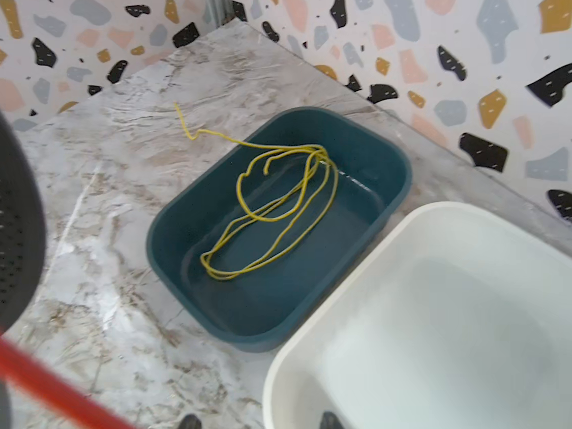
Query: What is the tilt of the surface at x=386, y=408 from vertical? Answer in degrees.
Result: 90 deg.
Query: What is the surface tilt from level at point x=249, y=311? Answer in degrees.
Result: 1 deg.
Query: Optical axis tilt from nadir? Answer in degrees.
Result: 37 deg.
